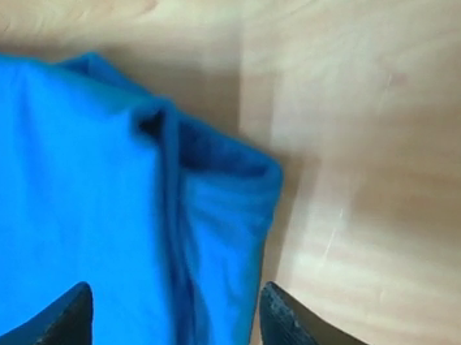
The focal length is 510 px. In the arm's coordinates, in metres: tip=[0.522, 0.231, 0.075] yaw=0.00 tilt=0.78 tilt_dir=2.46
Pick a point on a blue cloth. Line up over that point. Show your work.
Blue cloth: pixel (37, 177)
Spot straight below the gripper: (231, 259)
Offset right in the picture ≈ -0.100 m
Offset up in the picture ≈ 0.011 m
Picture right, in the arm's axes = (cos(yaw), sin(yaw)) = (cos(0.00), sin(0.00)) = (1.000, 0.000)
Picture up, in the arm's axes = (-sin(yaw), cos(yaw)) = (0.000, 1.000)
Move = offset right * picture right + offset up * picture up = -0.100 * (1.000, 0.000) + 0.011 * (0.000, 1.000) = (-0.100, 0.011) m
New position = tip + move = (0.522, 0.231) + (-0.100, 0.011) = (0.422, 0.242) m
Length of the move = sqrt((-0.100)^2 + 0.011^2) = 0.101 m
Lined up to begin with (within 0.02 m)? 0.101 >= 0.02, so no
